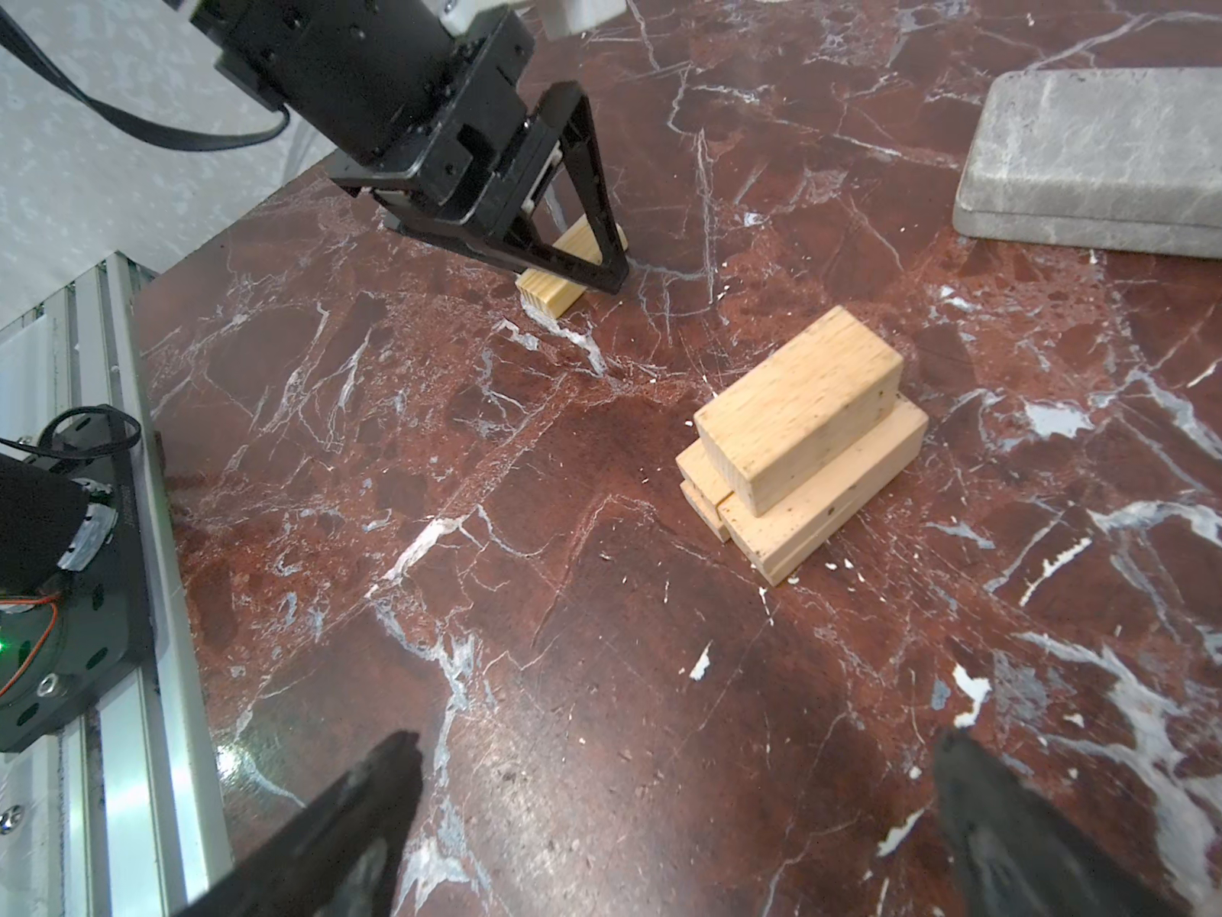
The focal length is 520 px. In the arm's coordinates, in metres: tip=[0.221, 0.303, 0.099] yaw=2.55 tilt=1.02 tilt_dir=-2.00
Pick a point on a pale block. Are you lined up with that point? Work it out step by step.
Pale block: at (794, 412)
Where the gripper would land if it went straight down: (735, 771)
Gap right in the picture ≈ 0.033 m
Gap up in the picture ≈ 0.087 m
Picture right, in the arm's axes = (cos(yaw), sin(yaw)) = (cos(2.55), sin(2.55)) = (-0.830, 0.558)
Picture up, in the arm's axes = (-sin(yaw), cos(yaw)) = (-0.558, -0.830)
Move = gap right × picture right + gap up × picture up = 0.033 × (-0.830, 0.558) + 0.087 × (-0.558, -0.830) = (-0.076, -0.054) m
New position = tip + move = (0.221, 0.303) + (-0.076, -0.054) = (0.145, 0.249) m
Length of the move = √((-0.076)² + (-0.054)²) = 0.093 m
Lined up (within 0.02 m)? 0.093 ≥ 0.02, so no
